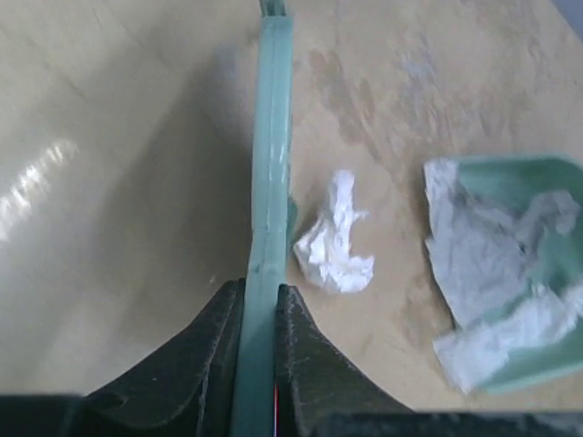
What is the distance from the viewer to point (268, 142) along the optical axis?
0.492 ft

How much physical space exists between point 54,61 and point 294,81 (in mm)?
125

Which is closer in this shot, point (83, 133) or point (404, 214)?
point (83, 133)

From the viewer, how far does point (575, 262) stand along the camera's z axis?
377mm

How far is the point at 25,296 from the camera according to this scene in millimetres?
196

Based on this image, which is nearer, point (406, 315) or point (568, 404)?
point (406, 315)

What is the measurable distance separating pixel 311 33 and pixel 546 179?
20.0cm

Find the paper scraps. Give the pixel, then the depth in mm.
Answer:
(335, 242), 274 mm

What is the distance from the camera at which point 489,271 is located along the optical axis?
352 millimetres

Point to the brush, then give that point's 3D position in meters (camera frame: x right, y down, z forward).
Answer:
(274, 133), at (-0.005, -0.024, 0.150)

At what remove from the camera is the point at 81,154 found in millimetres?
218

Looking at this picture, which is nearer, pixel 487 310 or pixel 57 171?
pixel 57 171

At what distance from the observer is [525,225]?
0.37 metres

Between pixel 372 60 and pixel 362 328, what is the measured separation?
166 mm

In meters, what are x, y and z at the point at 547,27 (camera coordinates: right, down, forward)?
(0.238, -0.178, 0.495)

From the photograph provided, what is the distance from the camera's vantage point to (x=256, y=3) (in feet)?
0.95

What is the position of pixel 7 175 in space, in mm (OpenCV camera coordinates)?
(-106, -16, 200)

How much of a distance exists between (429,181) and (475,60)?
13.0cm

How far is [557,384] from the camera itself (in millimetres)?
381
